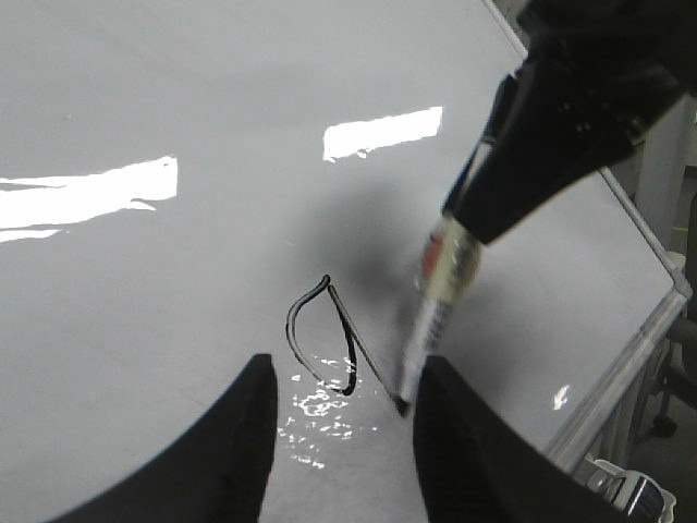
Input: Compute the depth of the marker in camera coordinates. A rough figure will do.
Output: approx. 256 millimeters
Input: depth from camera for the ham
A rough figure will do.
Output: no ham in view
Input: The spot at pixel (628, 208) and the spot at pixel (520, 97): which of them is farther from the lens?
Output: the spot at pixel (628, 208)
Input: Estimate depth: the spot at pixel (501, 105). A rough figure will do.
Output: approx. 250 millimeters
